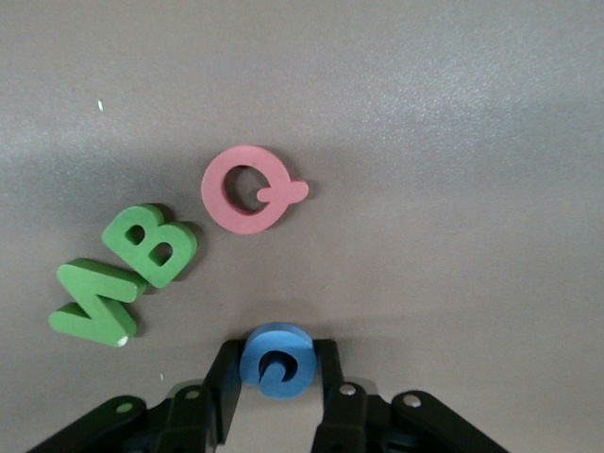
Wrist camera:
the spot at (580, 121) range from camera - 5.4 inches
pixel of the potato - Not in this picture
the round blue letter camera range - 5.8 inches
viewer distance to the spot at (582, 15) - 5.1 inches
